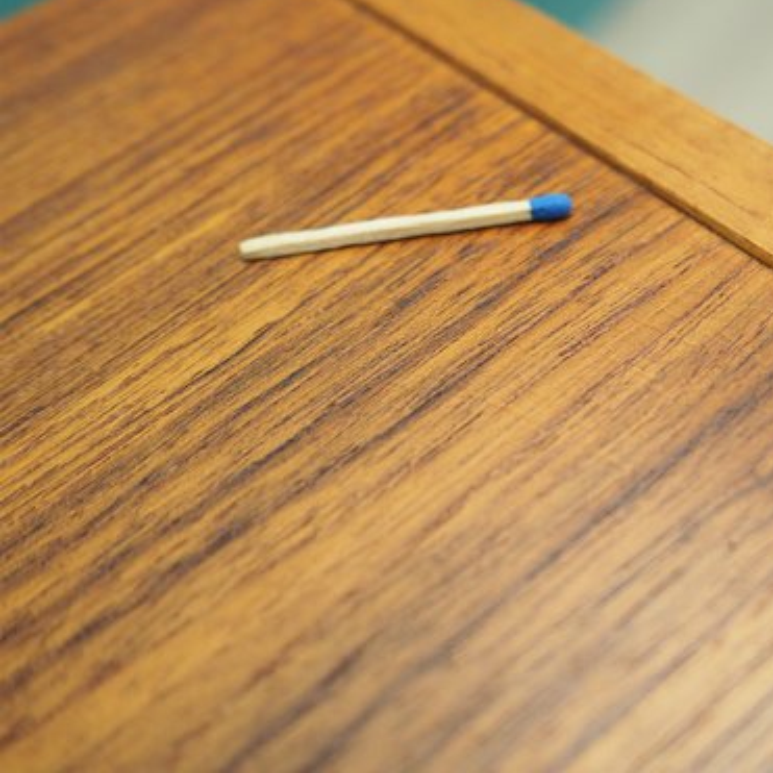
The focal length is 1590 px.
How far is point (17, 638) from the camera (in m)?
0.18
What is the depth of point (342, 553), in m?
0.18
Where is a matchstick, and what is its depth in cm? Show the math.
Pixel: (407, 228)
Endpoints: (240, 248), (569, 203)
Span in pixels = sqrt((569 - 240)^2 + (248 - 203)^2) = 332 px
Real span: about 4.3 cm
Depth = focal length * real span / span in pixels = 1590 * 4.3 / 332 = 20.6 cm
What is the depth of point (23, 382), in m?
0.20
